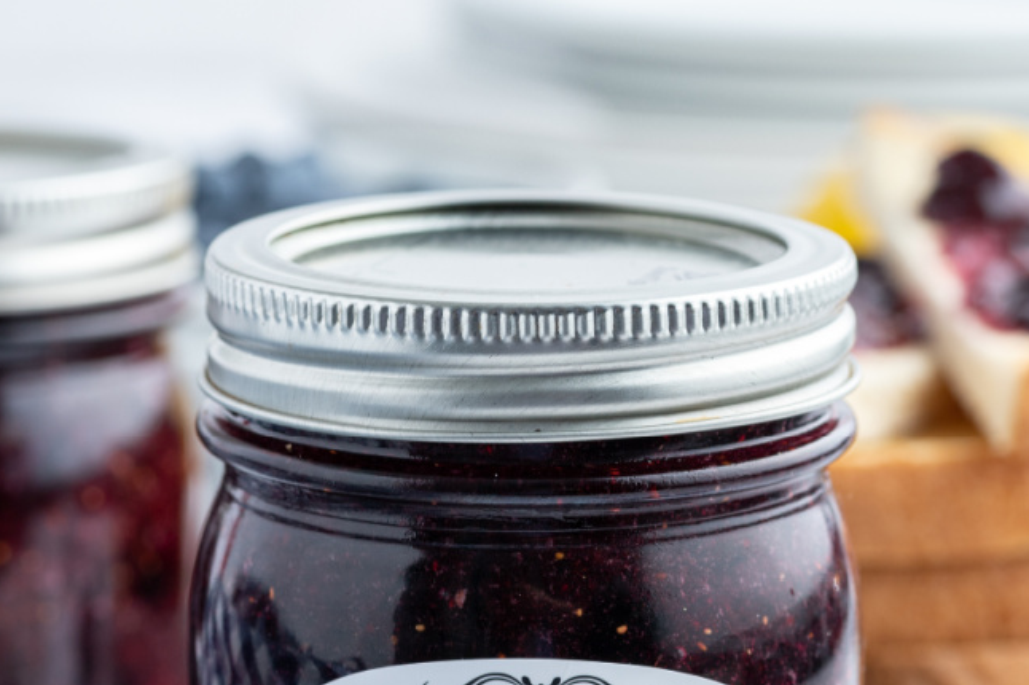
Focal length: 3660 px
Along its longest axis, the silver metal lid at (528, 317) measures 0.072 m.
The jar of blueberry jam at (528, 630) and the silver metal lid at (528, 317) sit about 0.035 m from each other.
